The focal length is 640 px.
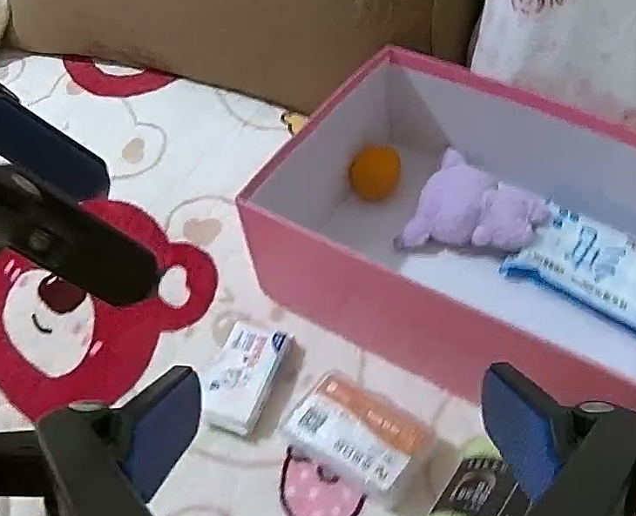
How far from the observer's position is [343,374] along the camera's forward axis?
1.423 ft

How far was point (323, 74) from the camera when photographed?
0.58 metres

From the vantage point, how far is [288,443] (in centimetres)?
43.2

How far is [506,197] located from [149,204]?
0.32 metres

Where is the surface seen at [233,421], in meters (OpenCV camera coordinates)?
(-0.058, 0.112, 0.433)

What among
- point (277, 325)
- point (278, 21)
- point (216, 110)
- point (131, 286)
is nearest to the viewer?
point (131, 286)

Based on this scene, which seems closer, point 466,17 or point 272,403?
point 272,403

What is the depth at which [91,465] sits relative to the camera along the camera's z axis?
0.08m

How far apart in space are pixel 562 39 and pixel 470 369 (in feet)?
0.82

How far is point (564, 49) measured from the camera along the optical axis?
44.2cm

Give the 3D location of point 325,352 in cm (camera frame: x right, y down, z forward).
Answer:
(0.5, 7.0, 47.8)

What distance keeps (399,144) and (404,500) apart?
32.8 cm

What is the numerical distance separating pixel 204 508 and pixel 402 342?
173 millimetres

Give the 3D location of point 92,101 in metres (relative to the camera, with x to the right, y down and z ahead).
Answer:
(-0.259, -0.177, 0.698)

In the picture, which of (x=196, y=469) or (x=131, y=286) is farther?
(x=196, y=469)

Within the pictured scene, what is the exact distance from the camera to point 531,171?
0.52 metres

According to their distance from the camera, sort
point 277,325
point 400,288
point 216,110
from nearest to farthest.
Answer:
point 400,288
point 277,325
point 216,110

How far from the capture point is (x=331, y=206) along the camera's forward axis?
0.55 meters

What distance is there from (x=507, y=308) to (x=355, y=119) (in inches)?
7.65

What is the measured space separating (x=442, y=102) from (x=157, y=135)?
0.29 metres

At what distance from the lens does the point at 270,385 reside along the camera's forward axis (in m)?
0.45

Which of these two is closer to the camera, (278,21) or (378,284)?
(378,284)

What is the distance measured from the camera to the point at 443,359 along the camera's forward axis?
415mm
